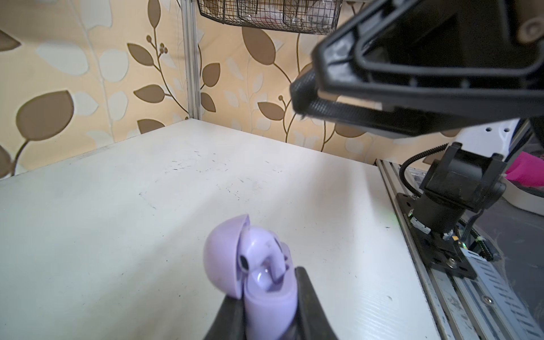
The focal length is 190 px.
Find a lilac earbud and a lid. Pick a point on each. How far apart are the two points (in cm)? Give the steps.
Lilac earbud: at (267, 252), depth ≈ 7.8 cm
Lid: at (223, 273), depth ≈ 6.7 cm
Offset in the image plane ≈ 1.5 cm
Depth offset = 7.8 - 6.7 = 1.1 cm
Straight-line distance = √(offset in the image plane² + depth offset²) = √(1.5² + 1.1²) = 1.9 cm
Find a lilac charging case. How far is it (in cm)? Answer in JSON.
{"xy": [269, 296], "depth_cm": 6.7}
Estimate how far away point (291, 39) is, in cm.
60.2
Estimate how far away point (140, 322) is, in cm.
19.3
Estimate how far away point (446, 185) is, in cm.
29.5
